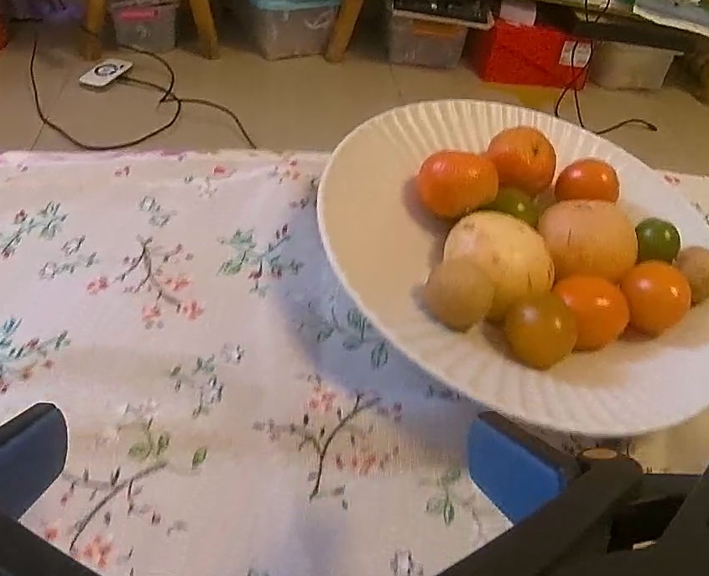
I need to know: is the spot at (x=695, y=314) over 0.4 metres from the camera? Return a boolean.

False

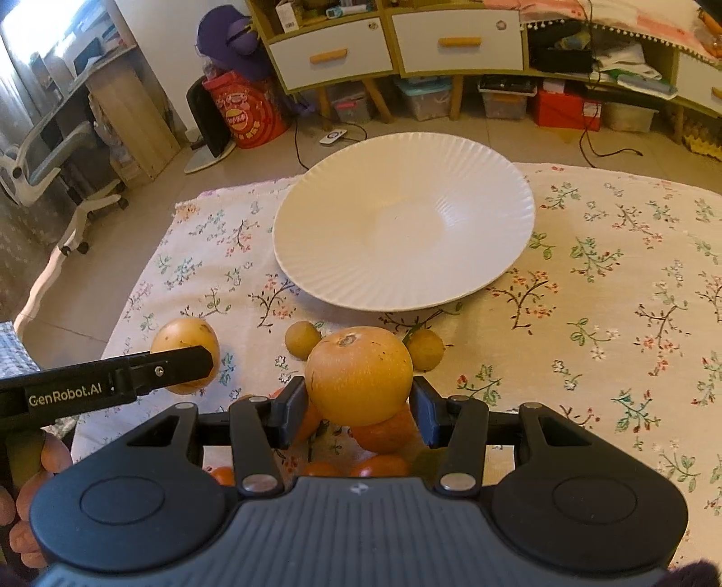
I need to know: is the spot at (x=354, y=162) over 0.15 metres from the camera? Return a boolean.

True

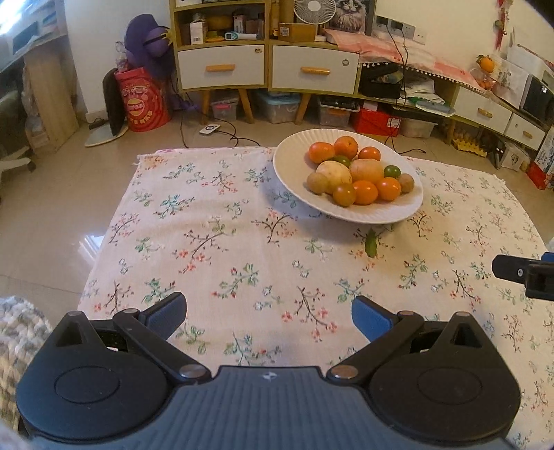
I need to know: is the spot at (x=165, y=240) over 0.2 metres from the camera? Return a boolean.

True

